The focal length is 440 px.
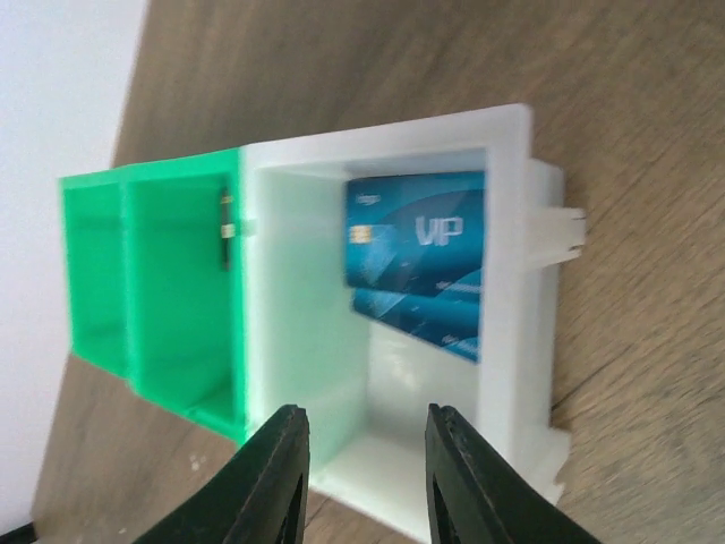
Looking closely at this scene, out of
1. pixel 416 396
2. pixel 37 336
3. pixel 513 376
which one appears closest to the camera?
pixel 513 376

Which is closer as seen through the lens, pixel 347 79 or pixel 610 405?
pixel 610 405

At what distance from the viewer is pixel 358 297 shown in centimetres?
22.4

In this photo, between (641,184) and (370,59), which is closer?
(641,184)

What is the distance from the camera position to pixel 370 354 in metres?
0.249

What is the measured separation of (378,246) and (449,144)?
0.292ft

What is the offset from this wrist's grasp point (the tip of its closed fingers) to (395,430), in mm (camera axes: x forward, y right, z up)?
(150, 18, -54)

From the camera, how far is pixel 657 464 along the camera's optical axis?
169 millimetres

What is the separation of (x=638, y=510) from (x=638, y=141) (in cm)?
14.5

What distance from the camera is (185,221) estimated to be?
0.287m

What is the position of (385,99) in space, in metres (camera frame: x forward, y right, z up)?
(0.234, 0.014, 0.092)

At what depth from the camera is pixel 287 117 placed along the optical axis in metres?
0.284

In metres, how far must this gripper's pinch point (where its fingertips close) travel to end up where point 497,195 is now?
0.070

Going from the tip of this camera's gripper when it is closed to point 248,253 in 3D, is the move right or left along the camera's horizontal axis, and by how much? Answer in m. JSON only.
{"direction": "left", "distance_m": 0.050}

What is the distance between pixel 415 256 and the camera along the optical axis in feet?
0.655

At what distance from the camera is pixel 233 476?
6.2 centimetres

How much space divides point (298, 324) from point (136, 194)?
0.445 feet

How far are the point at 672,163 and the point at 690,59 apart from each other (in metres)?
0.035

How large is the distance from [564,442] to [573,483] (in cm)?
1.9

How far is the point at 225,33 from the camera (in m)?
0.319

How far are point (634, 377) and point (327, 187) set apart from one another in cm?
15.3

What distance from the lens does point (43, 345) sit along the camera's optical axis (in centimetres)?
57.3

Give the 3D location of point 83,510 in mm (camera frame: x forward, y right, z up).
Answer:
(620, -393, -338)

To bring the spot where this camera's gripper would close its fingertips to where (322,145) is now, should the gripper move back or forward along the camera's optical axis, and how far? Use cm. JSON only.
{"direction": "forward", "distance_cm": 6.5}

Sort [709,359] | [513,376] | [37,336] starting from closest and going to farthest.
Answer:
[513,376]
[709,359]
[37,336]

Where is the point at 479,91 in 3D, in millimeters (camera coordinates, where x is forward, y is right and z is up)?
(201, 55, 83)

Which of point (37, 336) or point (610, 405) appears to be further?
point (37, 336)
